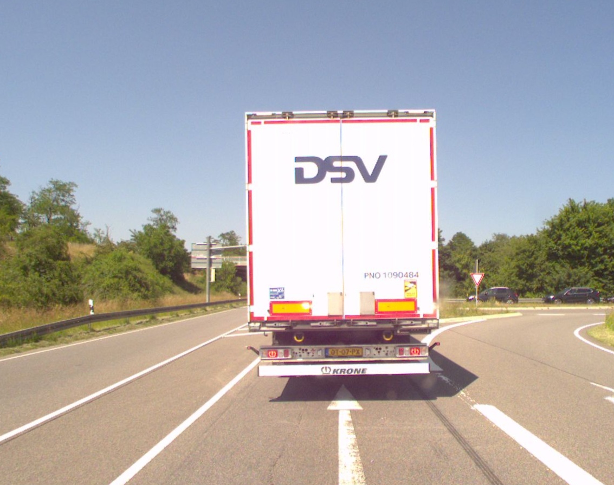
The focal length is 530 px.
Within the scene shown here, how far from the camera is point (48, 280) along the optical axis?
28.4 meters

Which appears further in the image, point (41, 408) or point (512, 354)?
point (512, 354)

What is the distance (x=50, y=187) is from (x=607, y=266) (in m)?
75.9

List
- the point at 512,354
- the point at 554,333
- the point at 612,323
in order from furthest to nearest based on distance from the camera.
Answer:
the point at 612,323, the point at 554,333, the point at 512,354

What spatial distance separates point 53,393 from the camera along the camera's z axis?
8.20 metres

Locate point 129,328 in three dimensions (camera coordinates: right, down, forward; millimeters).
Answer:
(-7454, 3671, 22441)

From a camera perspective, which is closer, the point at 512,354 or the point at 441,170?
the point at 441,170

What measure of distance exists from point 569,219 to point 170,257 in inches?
1954

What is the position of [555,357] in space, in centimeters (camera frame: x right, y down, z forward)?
(567, 258, 1146)

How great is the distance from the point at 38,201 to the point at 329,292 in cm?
8248

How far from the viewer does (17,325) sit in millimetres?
18241

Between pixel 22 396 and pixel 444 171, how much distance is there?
23.5ft

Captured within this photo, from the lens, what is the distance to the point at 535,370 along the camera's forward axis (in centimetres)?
937

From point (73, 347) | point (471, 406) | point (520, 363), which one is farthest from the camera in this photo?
point (73, 347)

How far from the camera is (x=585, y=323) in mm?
23696

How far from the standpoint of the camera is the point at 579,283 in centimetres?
4873

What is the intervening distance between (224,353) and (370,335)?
504 centimetres

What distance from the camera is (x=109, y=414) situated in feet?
21.8

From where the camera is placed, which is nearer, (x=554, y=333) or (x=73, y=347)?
(x=73, y=347)

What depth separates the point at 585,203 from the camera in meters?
51.9

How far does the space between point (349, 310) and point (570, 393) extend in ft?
11.3

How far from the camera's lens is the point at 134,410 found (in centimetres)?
677

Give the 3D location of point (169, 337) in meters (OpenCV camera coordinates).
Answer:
(-4.71, 3.30, 18.30)
